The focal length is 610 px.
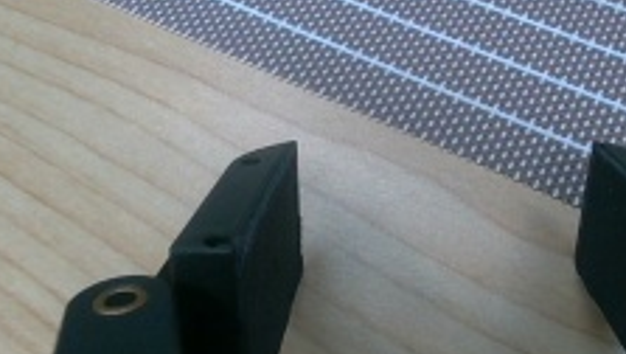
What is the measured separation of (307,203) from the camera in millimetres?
116

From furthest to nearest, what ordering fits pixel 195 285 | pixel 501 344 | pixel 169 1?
pixel 169 1, pixel 501 344, pixel 195 285

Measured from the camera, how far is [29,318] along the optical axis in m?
0.11

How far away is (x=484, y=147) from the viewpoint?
0.380 feet

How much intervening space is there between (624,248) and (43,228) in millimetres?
102

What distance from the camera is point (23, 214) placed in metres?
0.12

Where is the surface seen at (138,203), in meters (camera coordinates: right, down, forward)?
(-0.033, 0.005, 0.121)

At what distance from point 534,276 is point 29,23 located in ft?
0.41

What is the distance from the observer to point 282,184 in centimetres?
8.5

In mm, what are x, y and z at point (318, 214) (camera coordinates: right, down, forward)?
(1, 7, 114)

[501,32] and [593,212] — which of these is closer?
[593,212]

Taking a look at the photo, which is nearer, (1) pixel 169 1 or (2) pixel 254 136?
(2) pixel 254 136

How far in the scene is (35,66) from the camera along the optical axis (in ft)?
0.46

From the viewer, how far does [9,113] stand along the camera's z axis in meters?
0.14

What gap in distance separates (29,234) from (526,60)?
0.341 feet

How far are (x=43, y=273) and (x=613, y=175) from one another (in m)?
0.10

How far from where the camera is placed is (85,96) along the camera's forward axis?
0.14 metres

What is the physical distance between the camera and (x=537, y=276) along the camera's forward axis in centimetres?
10.3

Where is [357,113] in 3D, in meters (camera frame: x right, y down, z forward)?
(0.009, -0.013, 0.123)

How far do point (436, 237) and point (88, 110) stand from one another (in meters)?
0.08

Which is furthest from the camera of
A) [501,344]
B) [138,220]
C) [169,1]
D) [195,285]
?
[169,1]

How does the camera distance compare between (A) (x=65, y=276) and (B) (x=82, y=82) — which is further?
(B) (x=82, y=82)
